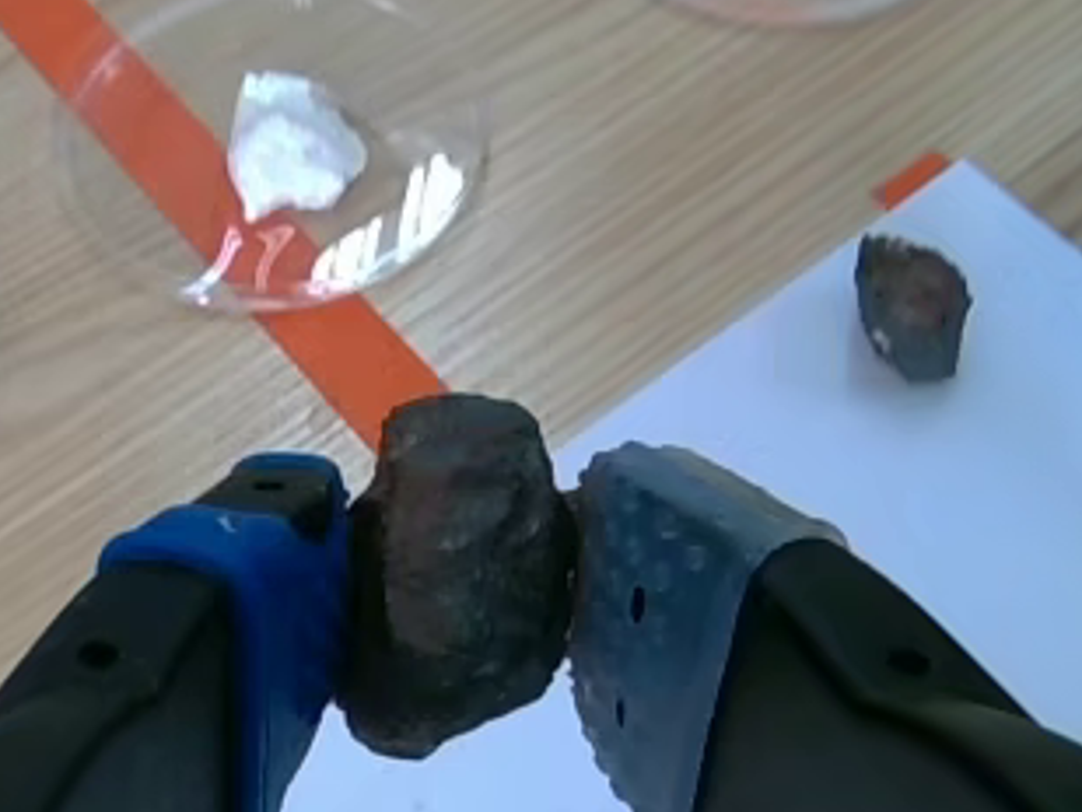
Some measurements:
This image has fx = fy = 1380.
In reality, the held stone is 2 cm wide.
